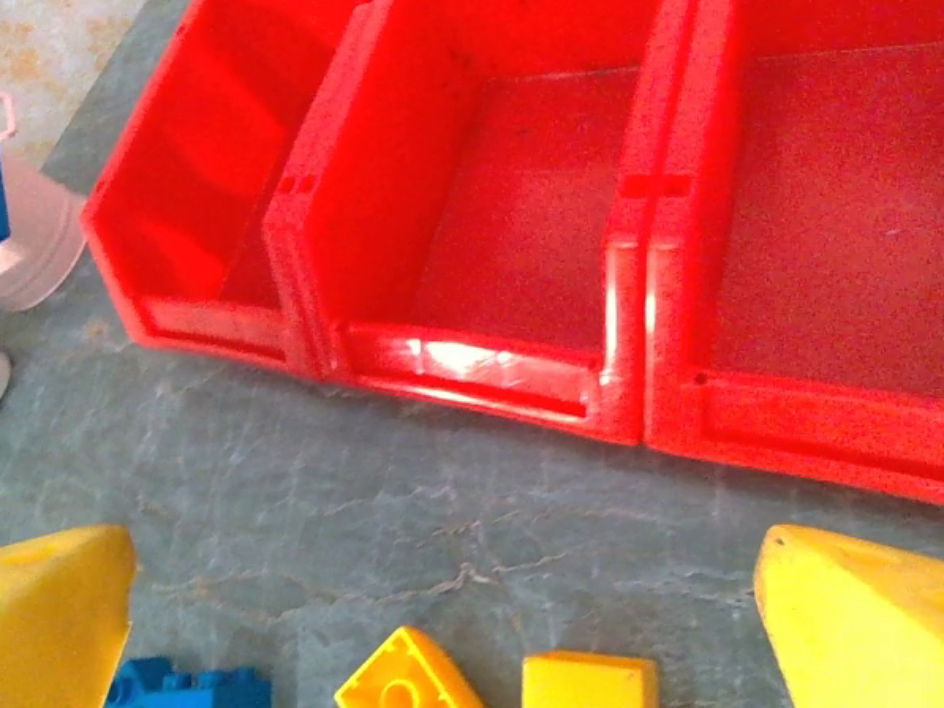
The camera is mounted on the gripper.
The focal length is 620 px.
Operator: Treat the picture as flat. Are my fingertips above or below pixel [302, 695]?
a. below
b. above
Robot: b
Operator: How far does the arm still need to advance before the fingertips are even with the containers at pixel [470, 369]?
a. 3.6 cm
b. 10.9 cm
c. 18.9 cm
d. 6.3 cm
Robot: b
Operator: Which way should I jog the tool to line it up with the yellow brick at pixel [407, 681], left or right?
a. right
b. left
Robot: b
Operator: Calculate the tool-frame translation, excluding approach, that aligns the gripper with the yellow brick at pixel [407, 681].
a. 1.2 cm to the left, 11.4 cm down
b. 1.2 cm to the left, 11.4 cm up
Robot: a
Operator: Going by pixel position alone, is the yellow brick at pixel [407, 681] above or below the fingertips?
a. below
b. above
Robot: a
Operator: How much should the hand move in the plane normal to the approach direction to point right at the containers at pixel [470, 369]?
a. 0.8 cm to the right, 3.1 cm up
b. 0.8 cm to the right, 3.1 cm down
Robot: b
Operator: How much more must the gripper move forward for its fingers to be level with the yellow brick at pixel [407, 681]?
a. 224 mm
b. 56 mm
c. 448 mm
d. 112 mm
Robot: b
